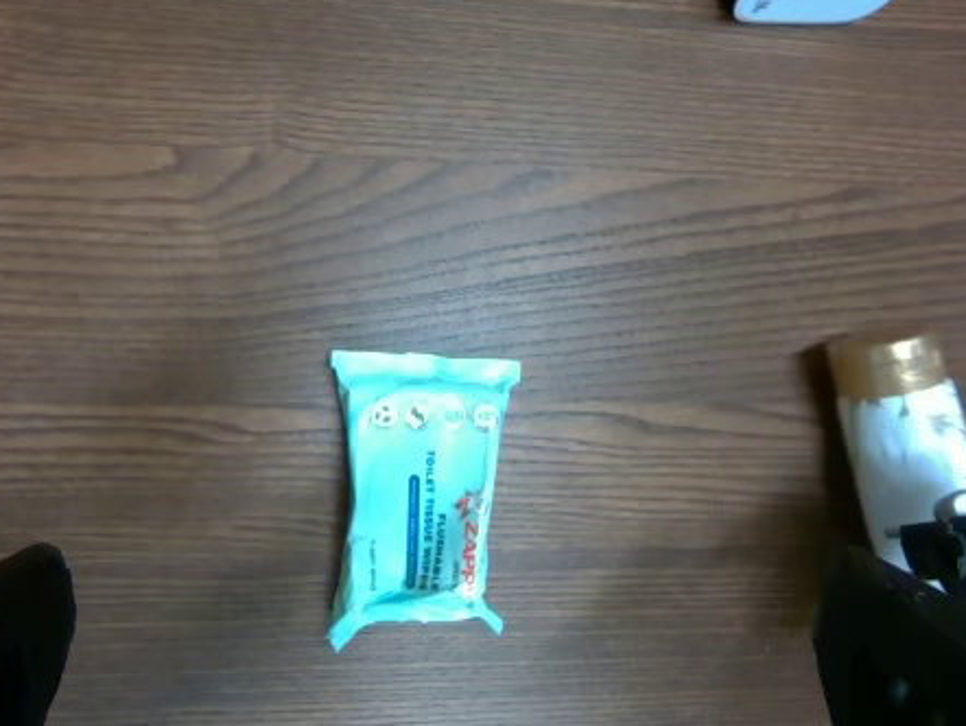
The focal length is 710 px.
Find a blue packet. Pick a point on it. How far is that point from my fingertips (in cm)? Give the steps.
Where the fingertips would meet: pixel (425, 586), depth ≈ 9.5 cm
Blue packet: pixel (420, 399), depth ≈ 32.0 cm
Ahead = object depth - fingertip depth = 32.0 - 9.5 = 22.5 cm
Right of the fingertips ≈ -0.5 cm
Down from the fingertips ≈ -0.5 cm
Total distance = sqrt(ahead^2 + right^2 + down^2) = sqrt(22.5^2 + (-0.5)^2 + (-0.5)^2) = 22.5 cm
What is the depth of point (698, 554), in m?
0.36
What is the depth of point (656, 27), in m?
0.38
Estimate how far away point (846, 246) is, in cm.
38.5
